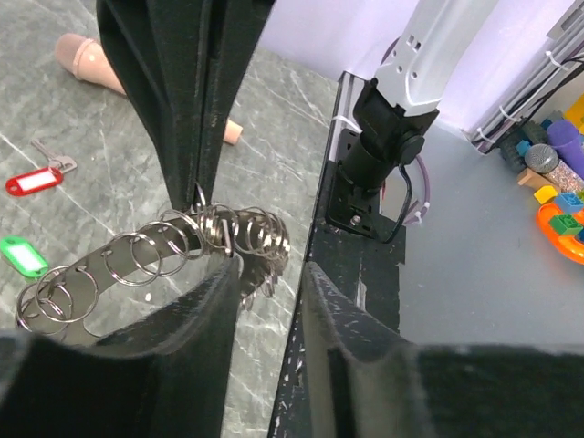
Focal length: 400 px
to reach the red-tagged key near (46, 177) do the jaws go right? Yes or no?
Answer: no
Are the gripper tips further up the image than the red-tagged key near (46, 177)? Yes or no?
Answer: no
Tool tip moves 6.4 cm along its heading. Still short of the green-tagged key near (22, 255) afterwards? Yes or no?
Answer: yes
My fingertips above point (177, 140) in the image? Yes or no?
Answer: no
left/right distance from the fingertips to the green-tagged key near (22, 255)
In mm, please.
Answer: 215 to the left
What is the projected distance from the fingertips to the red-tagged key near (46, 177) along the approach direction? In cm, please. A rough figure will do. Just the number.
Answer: 19
